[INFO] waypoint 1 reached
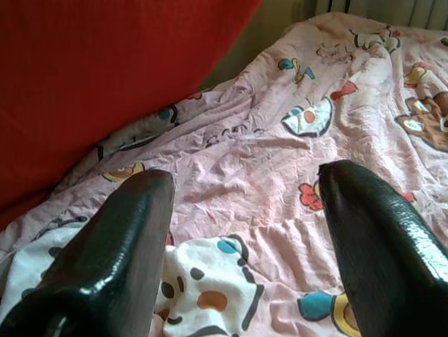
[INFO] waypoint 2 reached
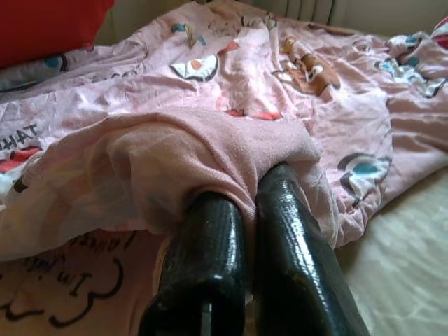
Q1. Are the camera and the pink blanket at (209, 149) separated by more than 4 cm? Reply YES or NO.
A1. YES

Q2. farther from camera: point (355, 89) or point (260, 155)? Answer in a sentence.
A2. Point (355, 89) is the farther one.

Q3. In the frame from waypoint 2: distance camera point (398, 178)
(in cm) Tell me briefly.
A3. Maybe 40.6 cm.

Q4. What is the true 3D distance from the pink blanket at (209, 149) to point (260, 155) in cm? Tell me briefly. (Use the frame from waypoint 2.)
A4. Looks like 1.5 cm.

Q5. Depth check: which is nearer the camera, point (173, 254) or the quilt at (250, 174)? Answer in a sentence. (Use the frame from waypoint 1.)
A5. That would be point (173, 254).

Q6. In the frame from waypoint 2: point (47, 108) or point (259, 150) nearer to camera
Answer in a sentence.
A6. Point (259, 150) is the nearer one.

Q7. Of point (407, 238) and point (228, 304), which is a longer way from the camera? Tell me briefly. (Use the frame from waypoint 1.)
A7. Probably point (228, 304).

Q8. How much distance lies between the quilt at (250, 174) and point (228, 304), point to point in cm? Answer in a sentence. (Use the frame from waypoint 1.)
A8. The distance is about 26.2 cm.

